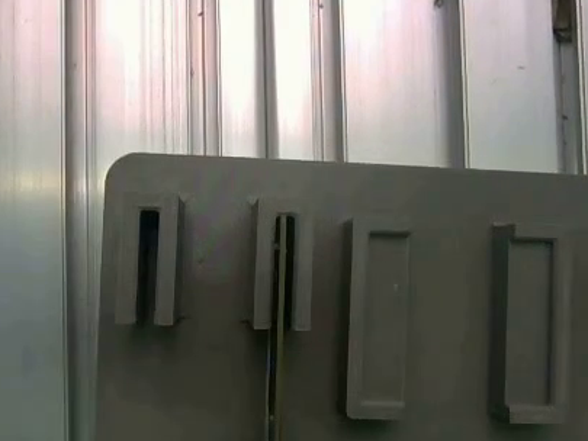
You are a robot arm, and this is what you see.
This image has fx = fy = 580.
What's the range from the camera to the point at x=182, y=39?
18.4 centimeters
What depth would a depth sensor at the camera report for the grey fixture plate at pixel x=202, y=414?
16.8 centimeters
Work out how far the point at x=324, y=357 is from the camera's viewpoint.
17.3 centimeters
